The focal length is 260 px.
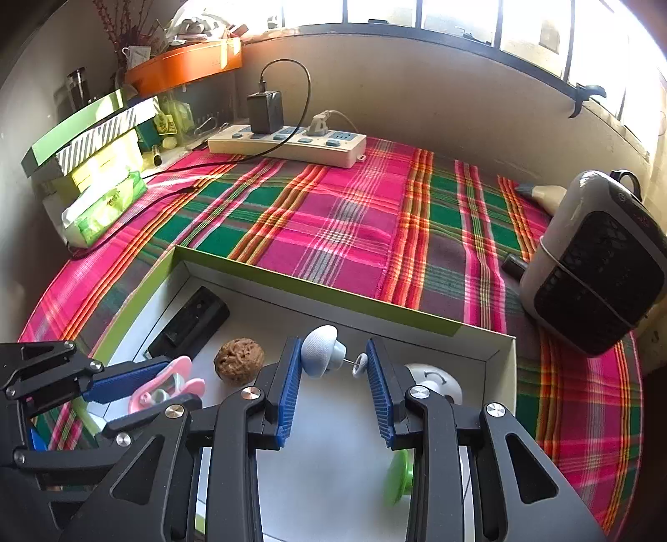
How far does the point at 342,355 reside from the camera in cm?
10.8

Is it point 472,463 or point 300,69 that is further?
point 300,69

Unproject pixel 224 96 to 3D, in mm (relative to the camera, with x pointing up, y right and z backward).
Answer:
(405, -236, -423)

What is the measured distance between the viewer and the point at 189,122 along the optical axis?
15.34 inches

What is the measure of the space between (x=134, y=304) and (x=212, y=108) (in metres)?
0.491

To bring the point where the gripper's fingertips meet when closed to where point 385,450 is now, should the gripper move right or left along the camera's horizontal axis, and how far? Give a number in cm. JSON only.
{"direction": "right", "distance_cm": 2.8}

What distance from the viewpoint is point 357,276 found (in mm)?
192

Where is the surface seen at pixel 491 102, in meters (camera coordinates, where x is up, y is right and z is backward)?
(0.300, 0.271, -0.292)

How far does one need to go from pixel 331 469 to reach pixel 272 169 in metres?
0.321

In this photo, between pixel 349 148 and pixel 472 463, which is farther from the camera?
pixel 349 148

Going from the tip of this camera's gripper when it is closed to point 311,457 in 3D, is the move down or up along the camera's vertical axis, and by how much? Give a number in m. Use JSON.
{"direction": "down", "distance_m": 0.059}

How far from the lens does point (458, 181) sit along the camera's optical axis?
0.988ft

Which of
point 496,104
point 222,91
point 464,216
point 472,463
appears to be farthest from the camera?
point 222,91

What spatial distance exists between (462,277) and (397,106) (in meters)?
0.364

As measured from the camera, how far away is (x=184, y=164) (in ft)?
1.136

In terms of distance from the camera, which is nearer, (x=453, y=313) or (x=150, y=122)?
(x=453, y=313)

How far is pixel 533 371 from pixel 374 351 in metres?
0.141

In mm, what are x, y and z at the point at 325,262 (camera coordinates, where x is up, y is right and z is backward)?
(13, -4, -201)

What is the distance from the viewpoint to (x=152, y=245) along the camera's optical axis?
0.717ft

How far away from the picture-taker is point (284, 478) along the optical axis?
0.105 meters

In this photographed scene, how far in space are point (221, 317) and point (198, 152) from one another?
0.372 metres

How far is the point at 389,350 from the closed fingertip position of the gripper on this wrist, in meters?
0.044

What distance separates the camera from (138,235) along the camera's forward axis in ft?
0.752

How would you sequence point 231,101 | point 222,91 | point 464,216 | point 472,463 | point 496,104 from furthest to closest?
1. point 231,101
2. point 222,91
3. point 496,104
4. point 464,216
5. point 472,463

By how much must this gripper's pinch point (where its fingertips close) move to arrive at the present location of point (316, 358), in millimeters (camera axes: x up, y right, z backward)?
(3, -8, 25)

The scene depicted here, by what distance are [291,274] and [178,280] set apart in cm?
9.2

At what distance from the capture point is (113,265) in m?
0.203
